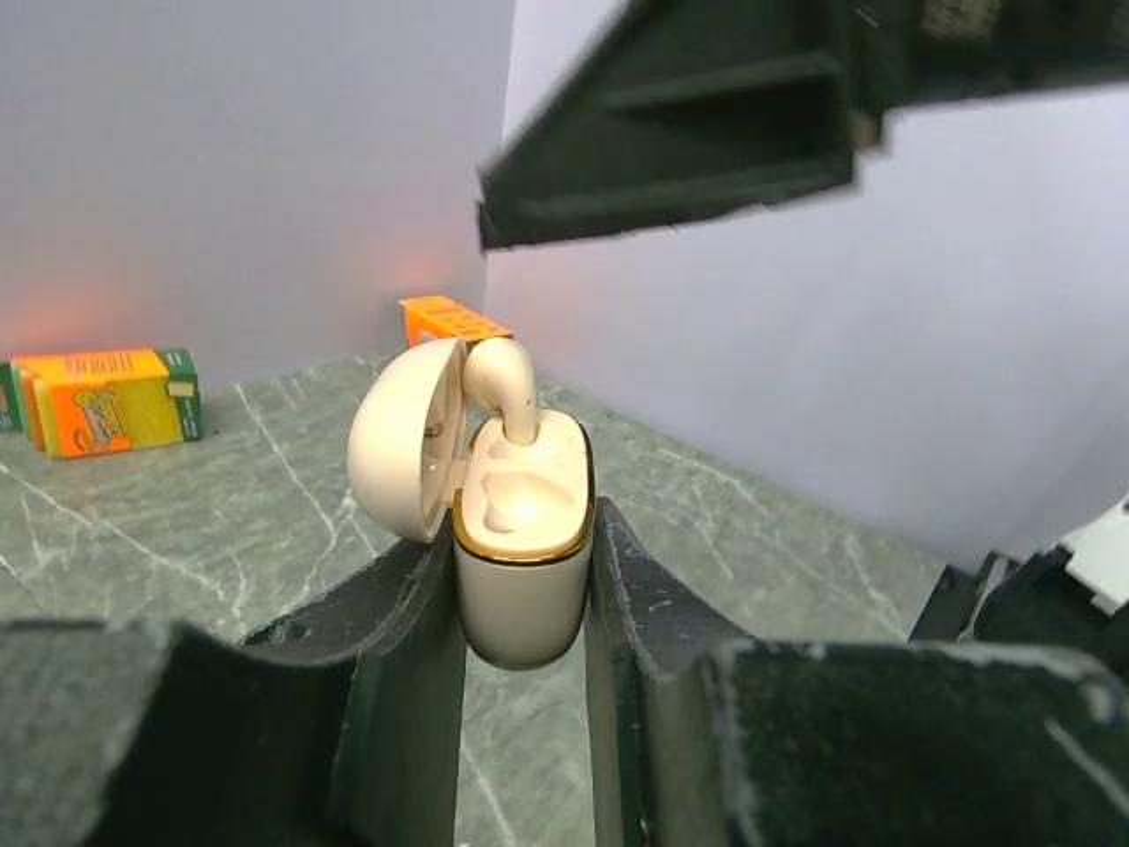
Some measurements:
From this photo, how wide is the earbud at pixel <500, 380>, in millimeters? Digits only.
12
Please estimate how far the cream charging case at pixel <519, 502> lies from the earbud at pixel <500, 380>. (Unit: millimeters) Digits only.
27
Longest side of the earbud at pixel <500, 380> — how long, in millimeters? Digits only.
19
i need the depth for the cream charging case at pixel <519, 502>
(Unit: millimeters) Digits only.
117
